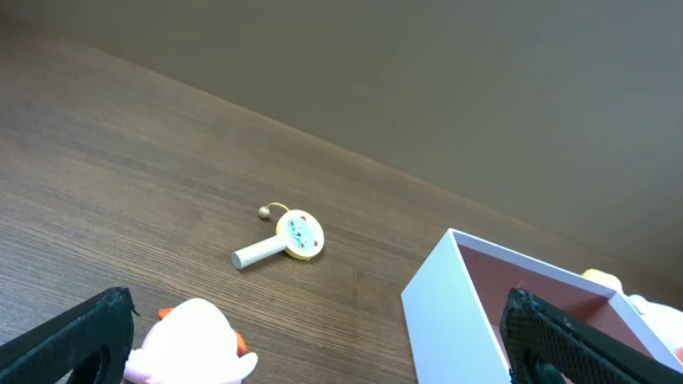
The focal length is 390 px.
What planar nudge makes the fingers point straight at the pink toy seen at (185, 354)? Left: 7.3 centimeters, down: 10.9 centimeters.
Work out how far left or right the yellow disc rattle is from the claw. Left: 2.0 centimeters.
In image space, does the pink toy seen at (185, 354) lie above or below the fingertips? Below.
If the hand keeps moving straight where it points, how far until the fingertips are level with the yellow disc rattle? 23.0 centimeters.
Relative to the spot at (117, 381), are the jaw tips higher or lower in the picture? Higher.
